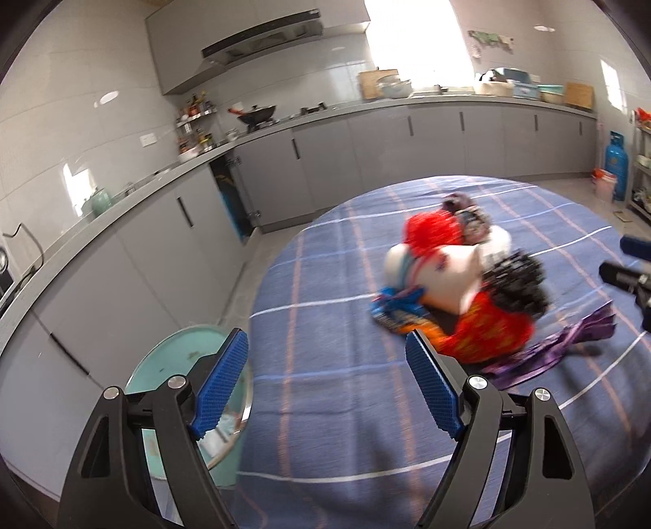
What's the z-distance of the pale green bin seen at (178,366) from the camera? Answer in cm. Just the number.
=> 32.1
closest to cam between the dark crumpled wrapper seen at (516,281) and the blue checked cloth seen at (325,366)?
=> dark crumpled wrapper
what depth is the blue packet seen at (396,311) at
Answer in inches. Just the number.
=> 8.6
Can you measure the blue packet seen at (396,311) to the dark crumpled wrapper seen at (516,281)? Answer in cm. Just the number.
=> 11.4
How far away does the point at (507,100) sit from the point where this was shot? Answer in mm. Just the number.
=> 1242
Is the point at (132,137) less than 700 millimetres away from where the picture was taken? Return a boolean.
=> false
